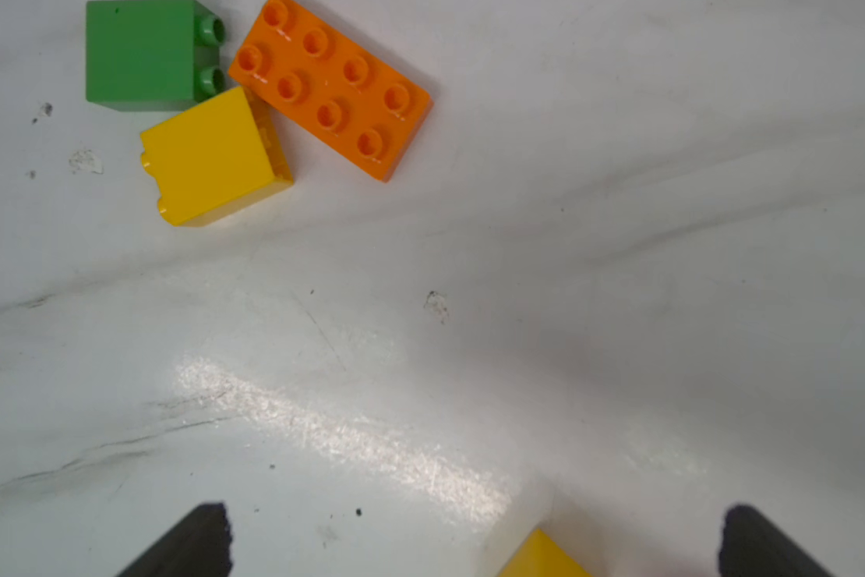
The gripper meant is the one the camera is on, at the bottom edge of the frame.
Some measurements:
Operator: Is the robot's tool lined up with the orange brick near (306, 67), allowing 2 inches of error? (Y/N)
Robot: N
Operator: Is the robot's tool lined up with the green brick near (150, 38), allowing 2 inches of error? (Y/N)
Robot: N
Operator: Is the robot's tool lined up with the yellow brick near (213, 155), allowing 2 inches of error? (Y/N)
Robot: N
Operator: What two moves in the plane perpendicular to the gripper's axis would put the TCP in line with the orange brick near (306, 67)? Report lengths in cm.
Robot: 5.8 centimetres left; 6.0 centimetres up
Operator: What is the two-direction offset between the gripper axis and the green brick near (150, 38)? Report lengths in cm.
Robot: 10.9 centimetres left; 6.8 centimetres up
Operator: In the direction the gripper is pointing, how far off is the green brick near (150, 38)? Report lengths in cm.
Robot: 12.2 centimetres
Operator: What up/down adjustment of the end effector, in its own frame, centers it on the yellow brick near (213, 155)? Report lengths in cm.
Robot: 3.6 centimetres up
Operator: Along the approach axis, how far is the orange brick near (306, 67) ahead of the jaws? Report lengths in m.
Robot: 0.121 metres
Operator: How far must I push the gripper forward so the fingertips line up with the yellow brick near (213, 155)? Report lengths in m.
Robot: 0.104 metres
